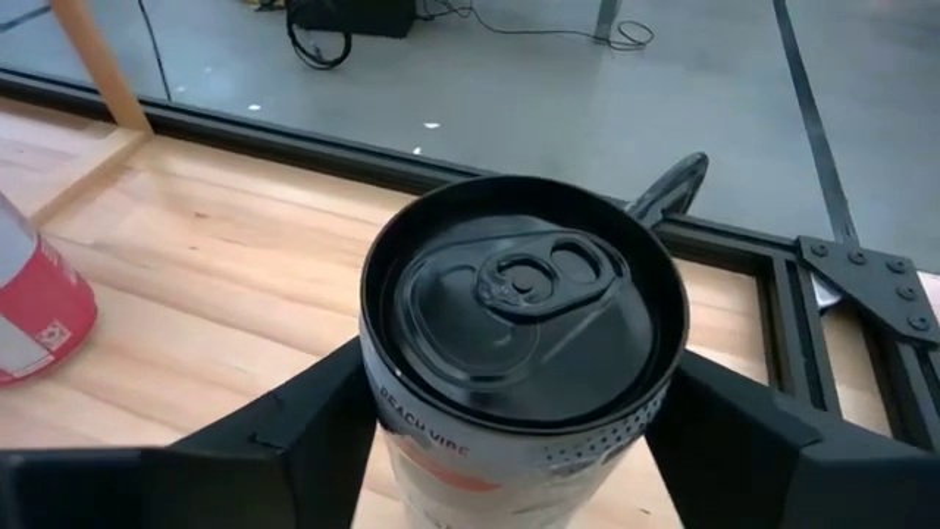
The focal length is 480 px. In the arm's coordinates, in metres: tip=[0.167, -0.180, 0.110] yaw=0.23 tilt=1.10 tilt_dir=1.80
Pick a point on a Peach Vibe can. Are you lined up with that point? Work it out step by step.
Peach Vibe can: at (523, 318)
Going straight down, the gripper lands at: (513, 346)
Offset right in the image ≈ -0.002 m
Offset up in the image ≈ -0.013 m (as if seen from straight overhead; perspective puts the point's pixel above the landing spot)
Image right, in the arm's axes = (cos(yaw), sin(yaw)) = (cos(0.23), sin(0.23)) = (0.974, 0.228)
Image up, in the arm's axes = (-sin(yaw), cos(yaw)) = (-0.228, 0.974)
Move = offset right × image right + offset up × image up = -0.002 × (0.974, 0.228) + (-0.013) × (-0.228, 0.974) = (0.001, -0.013) m
Target = tip + move = (0.167, -0.180) + (0.001, -0.013) = (0.168, -0.193) m
Distance to move = √(0.001² + (-0.013)²) = 0.013 m
Lined up (within 0.02 m)? 0.013 < 0.02, so yes
